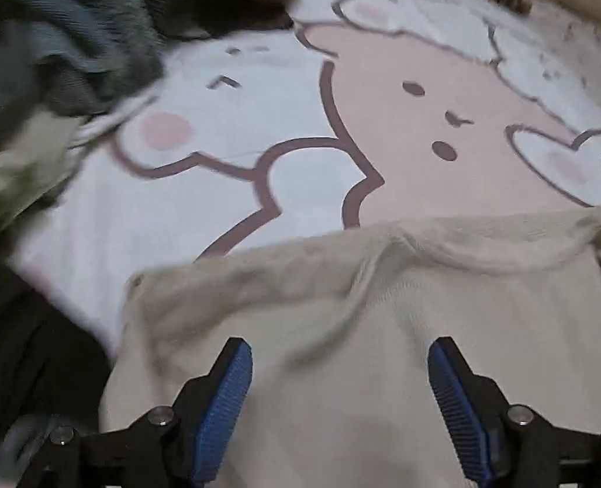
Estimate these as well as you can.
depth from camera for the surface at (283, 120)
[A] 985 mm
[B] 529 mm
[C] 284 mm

[C] 284 mm

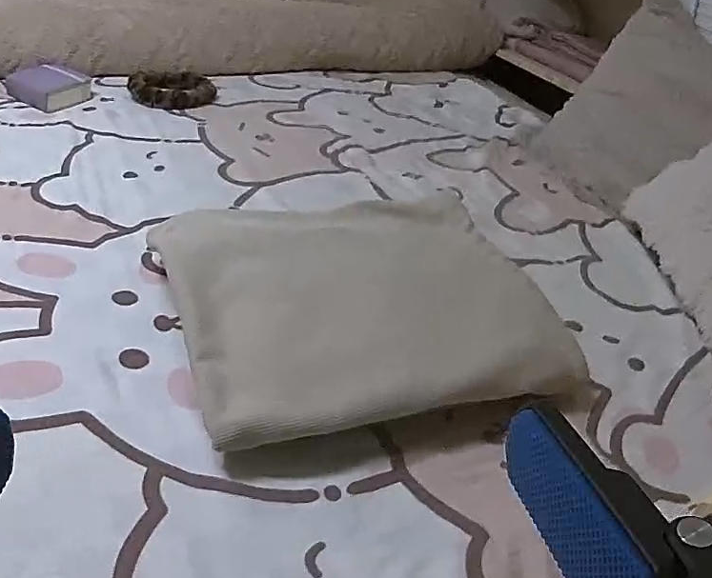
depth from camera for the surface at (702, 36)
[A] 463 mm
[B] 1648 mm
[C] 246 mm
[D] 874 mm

[D] 874 mm

